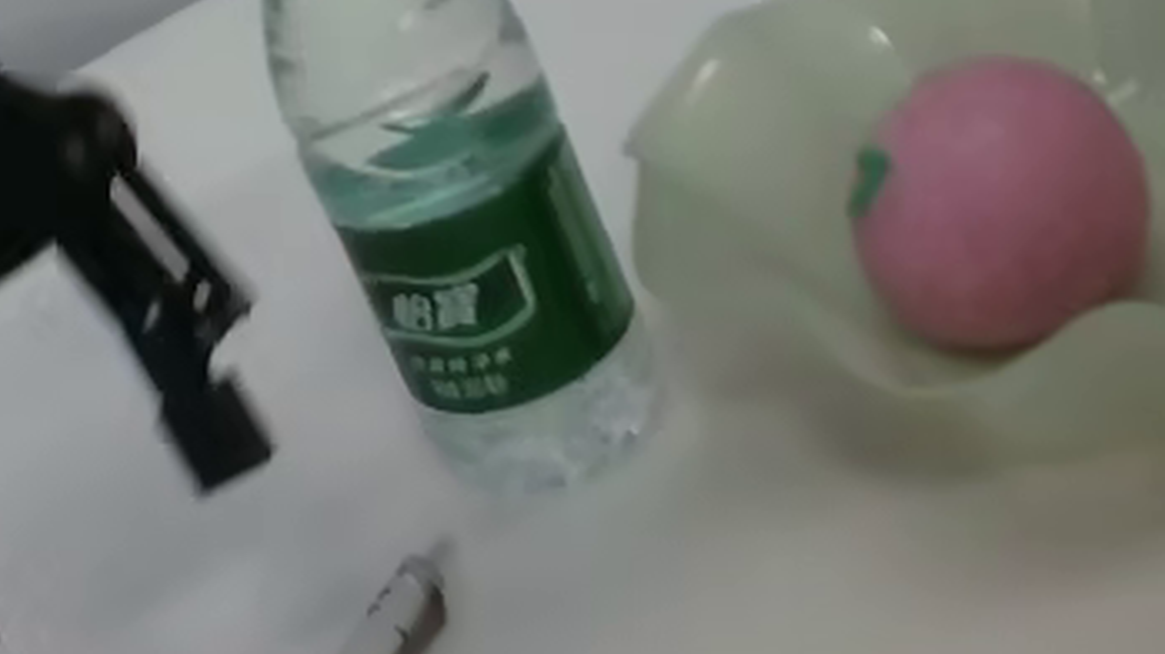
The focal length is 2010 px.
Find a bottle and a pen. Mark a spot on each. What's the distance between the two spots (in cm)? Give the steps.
Bottle: pixel (415, 101), depth: about 44.2 cm
Pen: pixel (408, 612), depth: about 45.0 cm
Offset across the image: about 11.3 cm
Depth offset = 45.0 - 44.2 = 0.8 cm
Total distance = sqrt(offset across the image^2 + depth offset^2) = sqrt(11.3^2 + 0.8^2) = 11.3 cm
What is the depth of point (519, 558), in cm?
46.5
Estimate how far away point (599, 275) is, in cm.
46.8
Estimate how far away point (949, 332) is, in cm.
44.8
